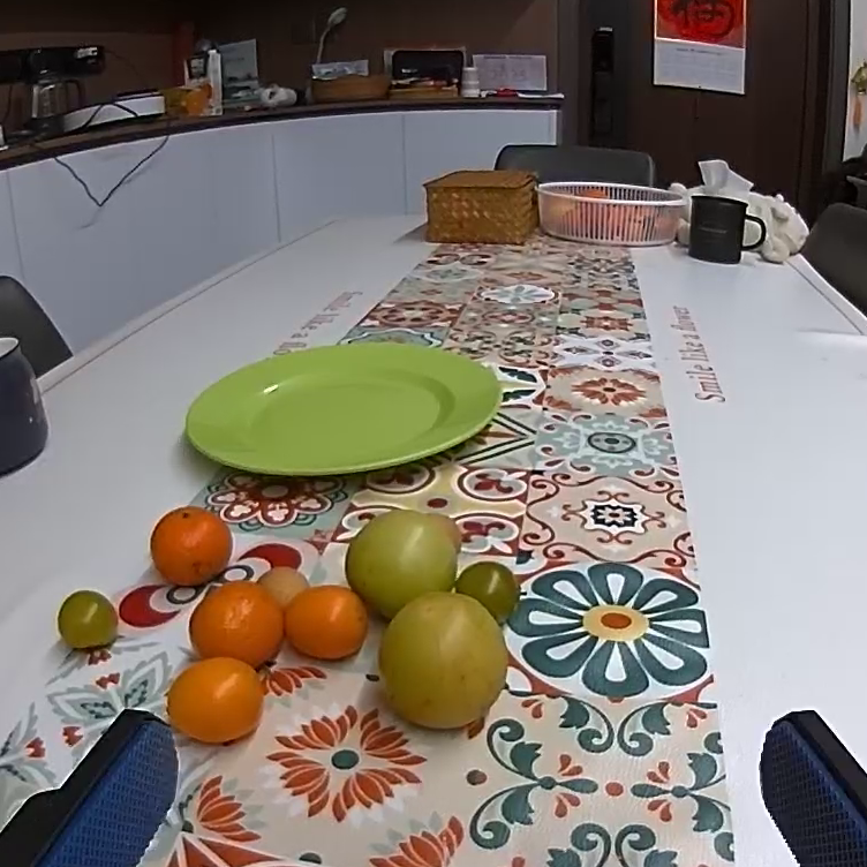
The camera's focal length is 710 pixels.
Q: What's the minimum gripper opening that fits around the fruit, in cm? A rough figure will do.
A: ~4 centimetres.
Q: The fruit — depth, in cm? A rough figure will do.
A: ~28 centimetres.
